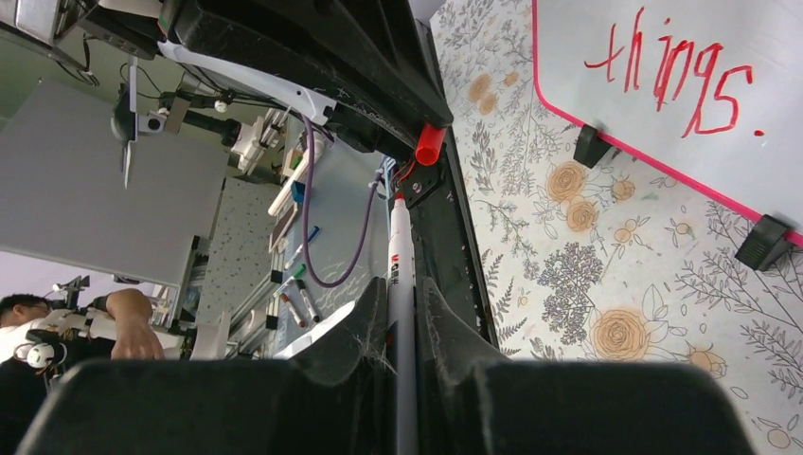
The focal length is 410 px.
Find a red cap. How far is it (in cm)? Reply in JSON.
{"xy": [427, 151], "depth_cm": 19.7}
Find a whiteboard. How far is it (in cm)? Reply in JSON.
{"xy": [704, 122], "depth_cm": 24.0}
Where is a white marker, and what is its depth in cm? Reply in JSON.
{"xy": [400, 248], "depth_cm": 15.4}
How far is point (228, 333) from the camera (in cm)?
101.9
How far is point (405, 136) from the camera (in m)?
0.21
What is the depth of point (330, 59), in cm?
18.6
